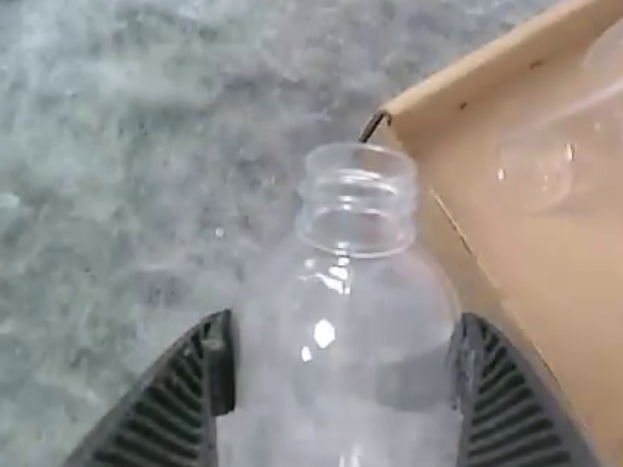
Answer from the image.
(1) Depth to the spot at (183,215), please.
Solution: Around 243 millimetres.
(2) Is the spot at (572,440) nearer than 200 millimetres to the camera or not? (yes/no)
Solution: Yes.
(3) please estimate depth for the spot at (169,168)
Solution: Around 247 millimetres.
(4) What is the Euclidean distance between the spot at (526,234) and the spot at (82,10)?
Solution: Around 195 millimetres.
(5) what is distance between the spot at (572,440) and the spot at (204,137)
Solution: Around 190 millimetres.
